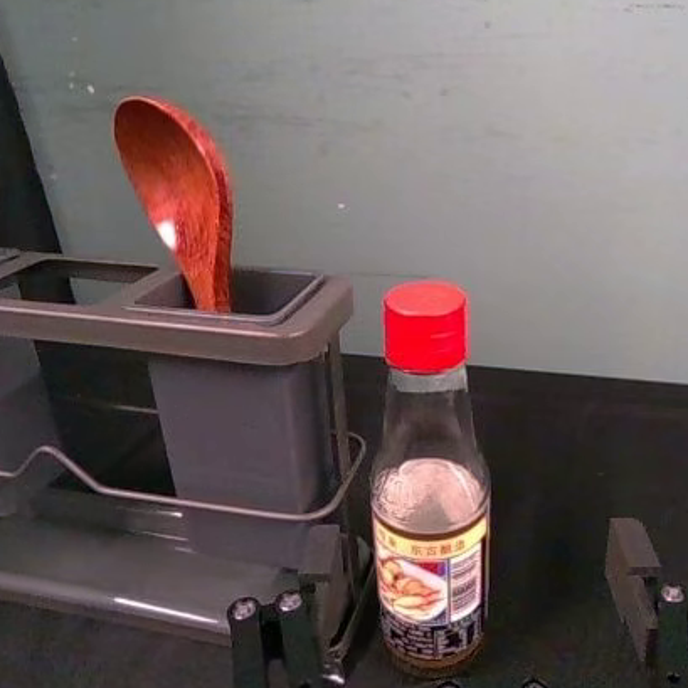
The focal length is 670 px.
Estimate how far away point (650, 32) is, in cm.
68.1
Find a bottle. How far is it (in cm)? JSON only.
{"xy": [434, 525], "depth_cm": 24.0}
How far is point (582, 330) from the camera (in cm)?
82.5
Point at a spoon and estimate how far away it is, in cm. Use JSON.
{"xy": [180, 194], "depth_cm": 26.8}
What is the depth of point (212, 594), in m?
0.314
